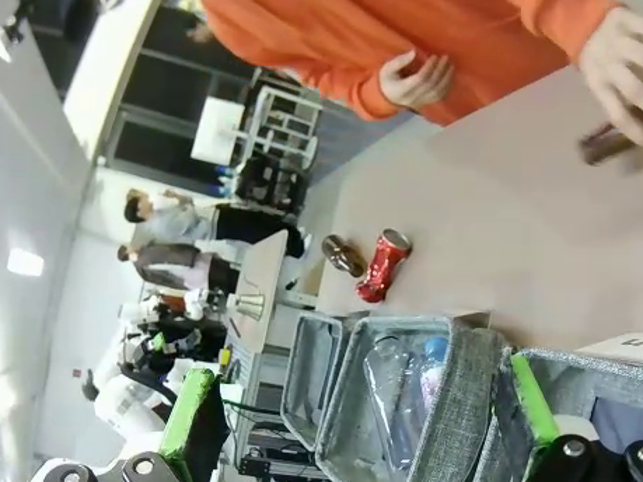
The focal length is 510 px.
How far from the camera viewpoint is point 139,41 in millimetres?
5308

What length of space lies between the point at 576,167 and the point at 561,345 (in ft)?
0.616

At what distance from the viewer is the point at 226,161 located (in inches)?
190.01

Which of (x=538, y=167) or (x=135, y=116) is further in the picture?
(x=135, y=116)

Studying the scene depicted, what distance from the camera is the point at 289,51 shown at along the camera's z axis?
84.6 centimetres

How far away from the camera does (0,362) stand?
140.33 inches

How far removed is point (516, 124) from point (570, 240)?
0.208 metres

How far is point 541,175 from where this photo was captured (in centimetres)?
54.6

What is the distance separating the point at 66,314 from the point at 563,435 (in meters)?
5.777

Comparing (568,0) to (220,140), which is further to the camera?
(220,140)

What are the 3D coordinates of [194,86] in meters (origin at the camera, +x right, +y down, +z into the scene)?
(-1.454, -1.757, 5.522)

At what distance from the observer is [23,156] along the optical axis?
3382 mm

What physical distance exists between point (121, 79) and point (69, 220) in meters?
1.614

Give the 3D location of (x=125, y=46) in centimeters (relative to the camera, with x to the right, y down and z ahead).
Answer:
(-216.7, -213.5, 508.6)

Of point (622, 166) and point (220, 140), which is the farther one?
point (220, 140)

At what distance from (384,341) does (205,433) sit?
2.034ft

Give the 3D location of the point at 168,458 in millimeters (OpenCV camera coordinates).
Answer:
(-35, 48, 104)

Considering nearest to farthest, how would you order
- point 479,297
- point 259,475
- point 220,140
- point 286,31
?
point 479,297, point 286,31, point 259,475, point 220,140

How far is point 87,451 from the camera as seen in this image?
4995mm

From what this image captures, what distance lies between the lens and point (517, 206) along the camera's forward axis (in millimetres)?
577

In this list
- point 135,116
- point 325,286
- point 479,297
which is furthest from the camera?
point 135,116

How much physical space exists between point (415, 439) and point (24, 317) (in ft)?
14.546

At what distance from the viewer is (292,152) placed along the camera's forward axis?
4898 millimetres
